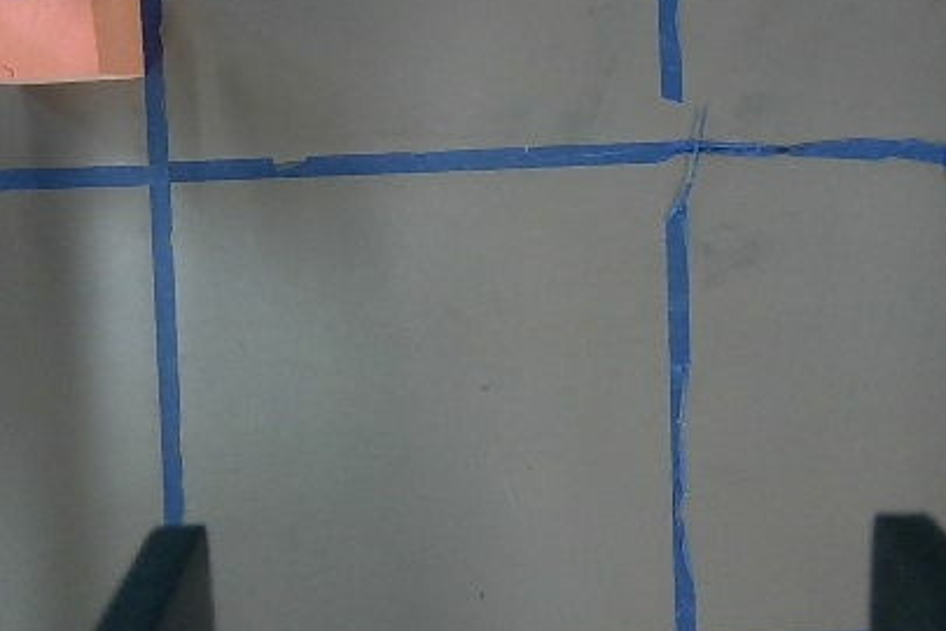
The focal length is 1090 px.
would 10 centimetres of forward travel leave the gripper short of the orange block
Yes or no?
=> Yes.
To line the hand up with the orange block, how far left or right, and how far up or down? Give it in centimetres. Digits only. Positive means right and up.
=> (-17.3, 7.9)
